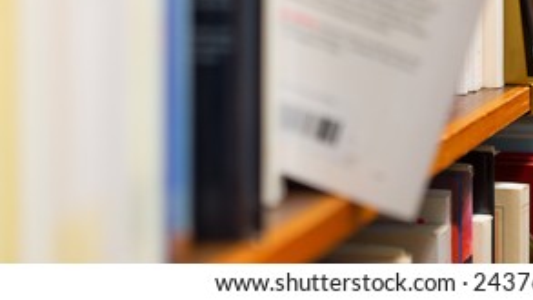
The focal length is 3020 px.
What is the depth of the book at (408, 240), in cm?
163.8
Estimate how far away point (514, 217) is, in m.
1.839
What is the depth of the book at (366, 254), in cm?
158.4
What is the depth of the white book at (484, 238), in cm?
176.4
